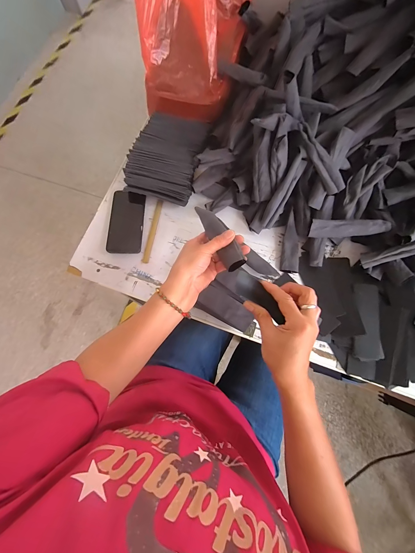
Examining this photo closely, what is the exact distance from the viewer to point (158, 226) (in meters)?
0.589

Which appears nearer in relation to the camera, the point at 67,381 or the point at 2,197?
the point at 67,381

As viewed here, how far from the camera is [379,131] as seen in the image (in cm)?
48.8

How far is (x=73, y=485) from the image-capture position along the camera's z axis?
20.3 centimetres

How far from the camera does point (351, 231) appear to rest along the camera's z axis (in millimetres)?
503

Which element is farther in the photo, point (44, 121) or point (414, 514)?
point (44, 121)

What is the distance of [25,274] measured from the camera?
138.2 centimetres

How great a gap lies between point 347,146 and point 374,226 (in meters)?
0.167

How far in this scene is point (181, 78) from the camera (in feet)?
1.813

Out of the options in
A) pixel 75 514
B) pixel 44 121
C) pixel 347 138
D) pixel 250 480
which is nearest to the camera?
pixel 75 514

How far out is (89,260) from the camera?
56.4cm

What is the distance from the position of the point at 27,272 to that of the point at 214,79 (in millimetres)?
1399

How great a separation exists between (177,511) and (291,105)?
2.030ft

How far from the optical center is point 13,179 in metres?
1.556

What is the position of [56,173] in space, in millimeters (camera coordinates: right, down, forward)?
(-1073, -730, 1731)

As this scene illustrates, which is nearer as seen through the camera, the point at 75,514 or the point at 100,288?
the point at 75,514

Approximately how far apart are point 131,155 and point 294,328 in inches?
21.10

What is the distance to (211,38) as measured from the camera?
49.1 centimetres

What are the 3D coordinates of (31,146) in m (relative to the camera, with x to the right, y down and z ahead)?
(-1.294, -0.957, 1.798)

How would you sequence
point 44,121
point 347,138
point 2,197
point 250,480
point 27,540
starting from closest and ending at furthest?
1. point 27,540
2. point 250,480
3. point 347,138
4. point 2,197
5. point 44,121

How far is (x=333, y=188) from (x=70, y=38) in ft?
8.736

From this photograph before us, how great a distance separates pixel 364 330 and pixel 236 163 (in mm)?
452

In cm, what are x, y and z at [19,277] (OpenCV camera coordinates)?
(-106.1, 0.8, 138.0)
